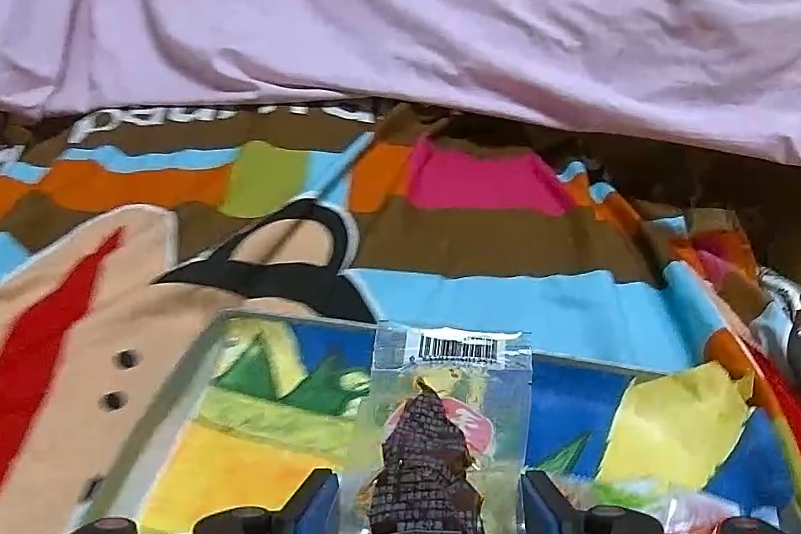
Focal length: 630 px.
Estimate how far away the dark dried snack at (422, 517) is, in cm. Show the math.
Physical size ≈ 2.6 cm
Edge pixels: (368, 525), (481, 510)
Size in the image = √((481 - 368)² + (525 - 510)²) = 114 px
Distance = focal length · physical size / size in the image = 630 · 2.6 / 114 = 14.4 cm
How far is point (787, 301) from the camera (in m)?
0.540
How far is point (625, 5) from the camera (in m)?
0.514
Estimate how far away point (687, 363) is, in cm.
43.8
